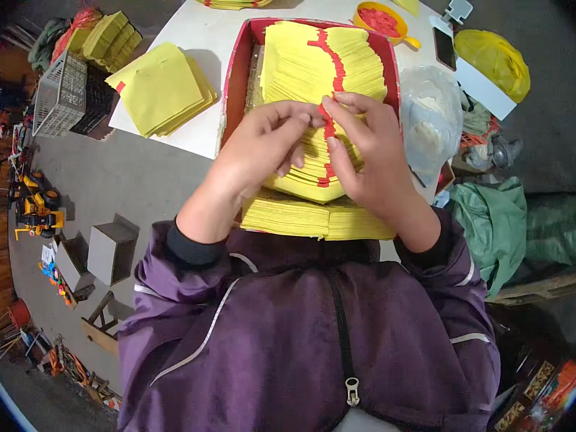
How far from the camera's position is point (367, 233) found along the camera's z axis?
11.27 inches

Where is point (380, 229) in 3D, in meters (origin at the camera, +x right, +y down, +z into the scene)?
(0.126, 0.019, 0.283)

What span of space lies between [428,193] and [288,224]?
0.35 metres

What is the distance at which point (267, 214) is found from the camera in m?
0.28

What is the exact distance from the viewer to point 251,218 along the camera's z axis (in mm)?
282

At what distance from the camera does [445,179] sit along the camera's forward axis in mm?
655

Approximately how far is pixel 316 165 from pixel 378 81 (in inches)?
6.88

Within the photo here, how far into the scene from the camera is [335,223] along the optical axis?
286mm

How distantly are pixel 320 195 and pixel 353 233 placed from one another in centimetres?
6.9

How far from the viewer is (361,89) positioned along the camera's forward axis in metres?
0.27

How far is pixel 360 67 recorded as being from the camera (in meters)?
0.27

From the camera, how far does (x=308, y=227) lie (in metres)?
0.28

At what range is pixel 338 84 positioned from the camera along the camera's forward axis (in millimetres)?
272

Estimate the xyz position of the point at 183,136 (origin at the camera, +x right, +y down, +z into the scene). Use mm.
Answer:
(-212, -161, 393)

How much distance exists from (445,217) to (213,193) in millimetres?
312

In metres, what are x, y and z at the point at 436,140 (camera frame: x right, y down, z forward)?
(0.321, -0.163, 0.380)
